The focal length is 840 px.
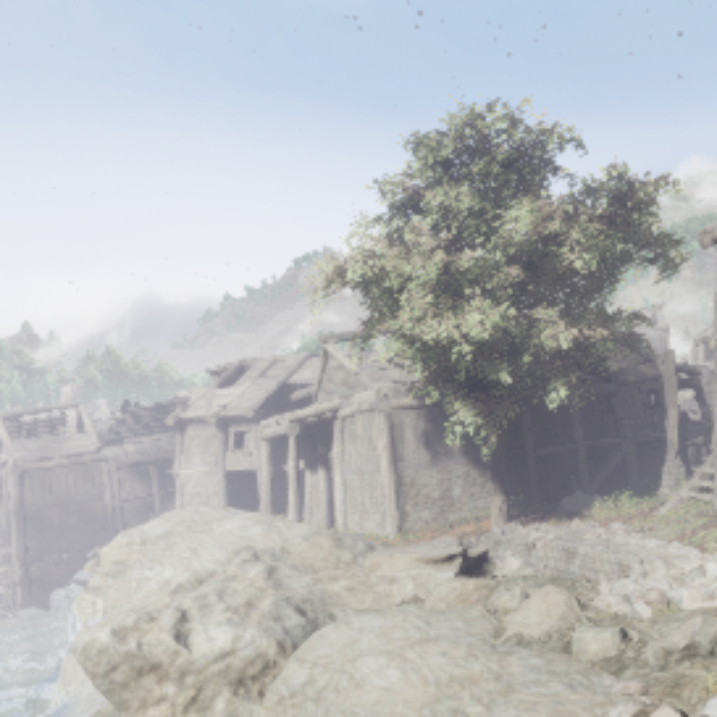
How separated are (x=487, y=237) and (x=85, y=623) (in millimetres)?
18924

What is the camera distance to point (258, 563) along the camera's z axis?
68.2 feet

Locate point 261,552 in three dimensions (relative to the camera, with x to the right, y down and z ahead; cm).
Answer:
(-226, 492, 2170)

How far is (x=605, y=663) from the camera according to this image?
489 inches

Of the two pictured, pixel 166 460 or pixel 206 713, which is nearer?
pixel 206 713

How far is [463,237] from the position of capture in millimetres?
27823

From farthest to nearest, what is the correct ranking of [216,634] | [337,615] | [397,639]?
1. [337,615]
2. [216,634]
3. [397,639]

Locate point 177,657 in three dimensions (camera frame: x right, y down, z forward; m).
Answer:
(-3.21, 5.61, 16.30)

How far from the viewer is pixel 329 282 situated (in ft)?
87.9

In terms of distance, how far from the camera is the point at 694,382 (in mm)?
38386

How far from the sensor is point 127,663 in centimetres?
1614

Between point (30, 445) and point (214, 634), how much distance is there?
45.9 metres

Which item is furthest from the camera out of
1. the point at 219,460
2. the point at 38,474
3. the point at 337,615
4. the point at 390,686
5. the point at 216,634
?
the point at 38,474

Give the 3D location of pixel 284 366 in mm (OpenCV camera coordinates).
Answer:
(-3636, 627, 48686)

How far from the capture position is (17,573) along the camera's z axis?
173ft

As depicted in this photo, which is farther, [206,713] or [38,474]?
[38,474]

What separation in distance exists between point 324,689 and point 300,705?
0.66 metres

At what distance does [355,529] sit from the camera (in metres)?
35.4

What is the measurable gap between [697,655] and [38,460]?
5482 centimetres

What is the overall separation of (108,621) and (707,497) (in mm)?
15347

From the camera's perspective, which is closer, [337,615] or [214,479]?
[337,615]

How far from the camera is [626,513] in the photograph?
24.4 m

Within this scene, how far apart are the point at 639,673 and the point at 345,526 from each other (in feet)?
82.3
